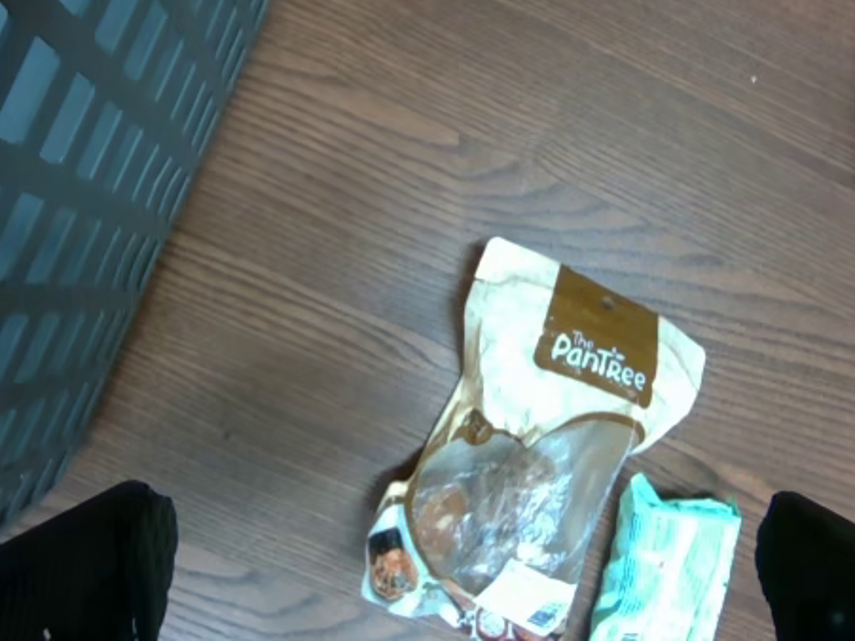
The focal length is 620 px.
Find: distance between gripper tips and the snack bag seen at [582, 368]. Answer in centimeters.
24.5
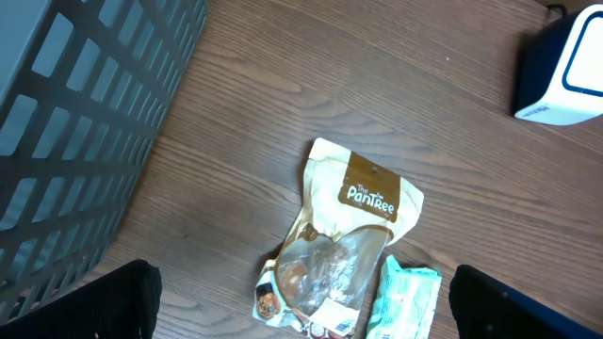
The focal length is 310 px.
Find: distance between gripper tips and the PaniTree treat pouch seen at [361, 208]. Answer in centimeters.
24.5
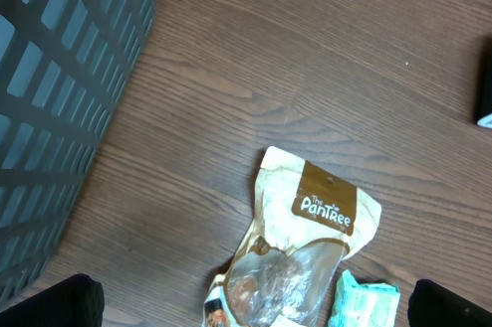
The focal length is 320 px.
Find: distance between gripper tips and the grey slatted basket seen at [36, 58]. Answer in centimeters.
16.2
